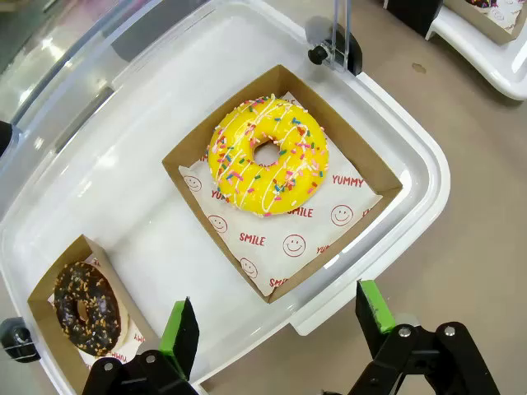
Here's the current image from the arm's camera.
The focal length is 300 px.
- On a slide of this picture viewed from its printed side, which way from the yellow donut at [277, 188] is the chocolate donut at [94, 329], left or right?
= left
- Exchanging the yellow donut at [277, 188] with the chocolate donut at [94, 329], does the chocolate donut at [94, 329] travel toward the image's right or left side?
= right
